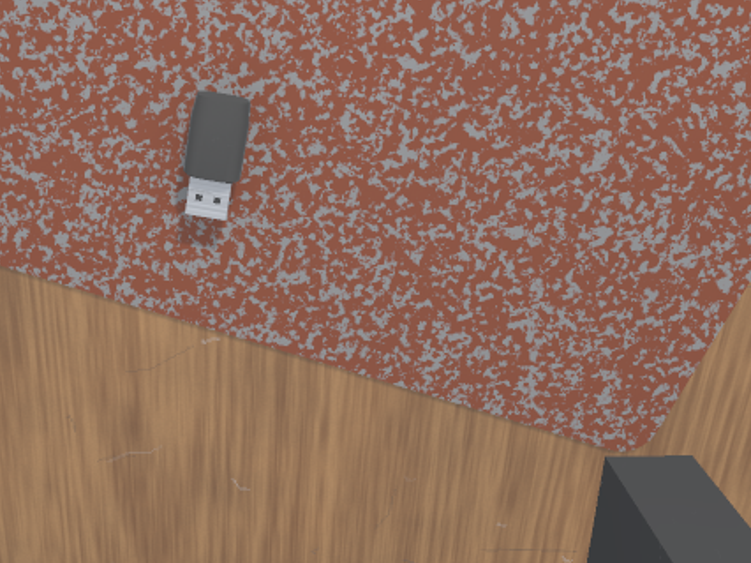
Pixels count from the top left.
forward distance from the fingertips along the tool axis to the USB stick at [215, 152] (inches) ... 6
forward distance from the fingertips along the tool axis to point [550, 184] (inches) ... 6
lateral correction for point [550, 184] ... right
